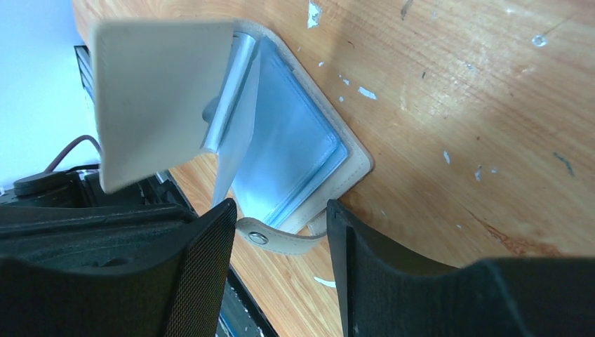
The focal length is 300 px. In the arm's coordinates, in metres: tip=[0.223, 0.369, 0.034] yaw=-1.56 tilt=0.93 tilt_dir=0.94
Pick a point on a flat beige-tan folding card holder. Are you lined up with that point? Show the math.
Flat beige-tan folding card holder: at (295, 147)
Going straight down, the gripper lands at: (282, 206)
Gap right in the picture ~ -0.005 m, ignoring height (the point only appears right of the landing spot because of the viewpoint)
Gap up in the picture ~ 0.026 m
Picture right, in the arm's axes = (cos(yaw), sin(yaw)) = (cos(-1.56), sin(-1.56)) = (0.011, -1.000)
Picture up, in the arm's axes = (-sin(yaw), cos(yaw)) = (1.000, 0.011)
Move = gap right * picture right + gap up * picture up = -0.005 * (0.011, -1.000) + 0.026 * (1.000, 0.011) = (0.026, 0.005) m
New position = tip + move = (0.223, 0.369) + (0.026, 0.005) = (0.249, 0.374) m
Distance to move = sqrt(0.026**2 + 0.005**2) = 0.026 m
Lined up (within 0.02 m)? 0.026 >= 0.02, so no
